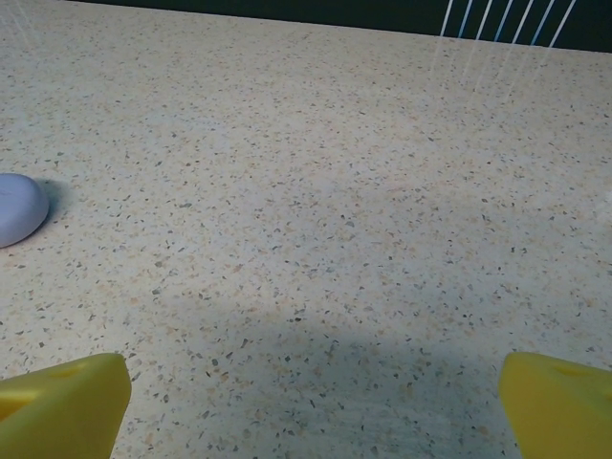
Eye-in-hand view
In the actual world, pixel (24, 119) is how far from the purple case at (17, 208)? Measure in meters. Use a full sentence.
Going straight from pixel (24, 119) to the purple case at (17, 208) covers 0.126 meters.

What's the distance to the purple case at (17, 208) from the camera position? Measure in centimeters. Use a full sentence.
The depth of the purple case at (17, 208) is 20.2 centimeters.

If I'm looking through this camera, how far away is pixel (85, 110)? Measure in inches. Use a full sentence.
The estimated depth of pixel (85, 110) from the camera is 11.5 inches.

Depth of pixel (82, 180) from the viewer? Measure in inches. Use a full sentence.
The distance between the lens and pixel (82, 180) is 9.6 inches.

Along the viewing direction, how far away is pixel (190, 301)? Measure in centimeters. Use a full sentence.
The z-distance from the camera to pixel (190, 301) is 18.9 centimeters.

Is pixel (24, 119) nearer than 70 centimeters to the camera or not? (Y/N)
Y

